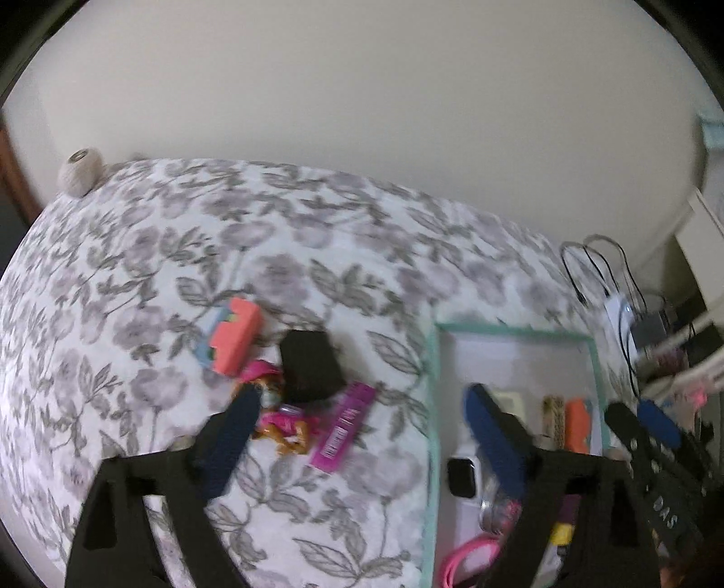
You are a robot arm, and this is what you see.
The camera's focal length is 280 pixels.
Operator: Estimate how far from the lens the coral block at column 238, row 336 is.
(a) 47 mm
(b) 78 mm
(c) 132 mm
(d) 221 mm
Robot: (d) 221 mm
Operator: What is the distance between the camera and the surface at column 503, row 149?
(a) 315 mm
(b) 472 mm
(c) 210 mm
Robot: (a) 315 mm
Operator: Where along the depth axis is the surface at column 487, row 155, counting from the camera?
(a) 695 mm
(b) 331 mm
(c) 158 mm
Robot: (b) 331 mm
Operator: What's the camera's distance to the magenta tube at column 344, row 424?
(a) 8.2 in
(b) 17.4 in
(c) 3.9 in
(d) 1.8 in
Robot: (a) 8.2 in
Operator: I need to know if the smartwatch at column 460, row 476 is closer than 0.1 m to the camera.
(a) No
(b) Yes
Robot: (a) No
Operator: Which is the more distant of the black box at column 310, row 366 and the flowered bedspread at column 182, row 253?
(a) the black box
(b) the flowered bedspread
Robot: (b) the flowered bedspread
